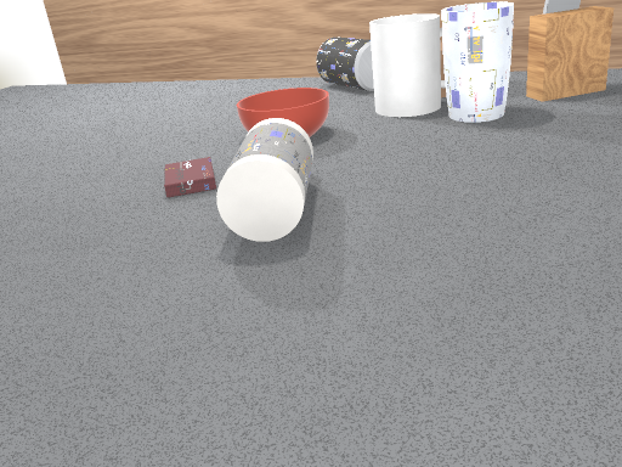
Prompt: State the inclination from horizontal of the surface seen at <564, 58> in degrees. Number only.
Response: 90

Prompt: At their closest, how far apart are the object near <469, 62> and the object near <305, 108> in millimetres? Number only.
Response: 141

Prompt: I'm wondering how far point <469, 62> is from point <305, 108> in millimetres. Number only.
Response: 193

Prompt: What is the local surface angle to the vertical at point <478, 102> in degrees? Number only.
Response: 6

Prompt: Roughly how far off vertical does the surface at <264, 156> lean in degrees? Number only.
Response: 80

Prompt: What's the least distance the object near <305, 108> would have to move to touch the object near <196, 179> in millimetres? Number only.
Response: 72

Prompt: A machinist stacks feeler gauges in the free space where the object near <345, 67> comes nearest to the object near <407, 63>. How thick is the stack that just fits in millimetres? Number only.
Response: 74

